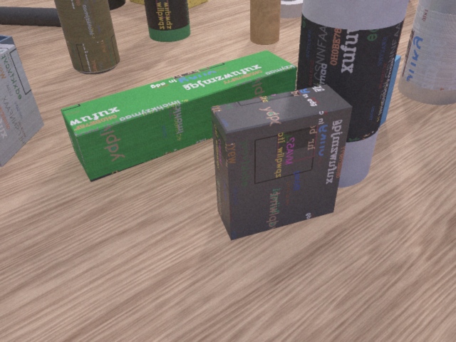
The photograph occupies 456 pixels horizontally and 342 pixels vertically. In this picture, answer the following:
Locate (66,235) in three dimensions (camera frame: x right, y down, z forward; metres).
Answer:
(-0.106, 0.042, 0.269)

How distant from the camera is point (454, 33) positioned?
34.0 cm

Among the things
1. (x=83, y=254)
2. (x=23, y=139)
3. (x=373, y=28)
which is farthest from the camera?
(x=23, y=139)

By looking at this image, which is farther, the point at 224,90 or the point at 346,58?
the point at 224,90

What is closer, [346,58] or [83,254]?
[346,58]

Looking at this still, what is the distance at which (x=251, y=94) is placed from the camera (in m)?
0.348

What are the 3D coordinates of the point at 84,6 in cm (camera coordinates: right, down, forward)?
(-14.4, -16.4, 41.0)

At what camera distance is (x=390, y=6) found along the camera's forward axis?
0.219 meters

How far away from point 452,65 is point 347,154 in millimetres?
161

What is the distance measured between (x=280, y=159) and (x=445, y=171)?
0.153 meters

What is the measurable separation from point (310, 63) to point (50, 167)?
216mm

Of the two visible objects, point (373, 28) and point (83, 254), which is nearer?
point (373, 28)

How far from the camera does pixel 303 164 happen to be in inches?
9.44

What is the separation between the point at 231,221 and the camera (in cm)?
24.9

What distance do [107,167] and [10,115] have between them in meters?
0.097

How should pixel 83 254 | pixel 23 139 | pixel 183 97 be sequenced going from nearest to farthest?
pixel 83 254
pixel 183 97
pixel 23 139

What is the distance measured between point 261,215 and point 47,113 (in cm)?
25.3

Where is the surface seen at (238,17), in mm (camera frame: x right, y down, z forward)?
(15, -221, 590)

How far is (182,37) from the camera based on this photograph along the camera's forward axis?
0.528m

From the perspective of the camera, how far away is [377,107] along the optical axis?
10.34 inches

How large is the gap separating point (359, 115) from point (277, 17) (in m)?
0.278

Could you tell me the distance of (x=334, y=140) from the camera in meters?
0.236

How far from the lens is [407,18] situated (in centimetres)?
56.4
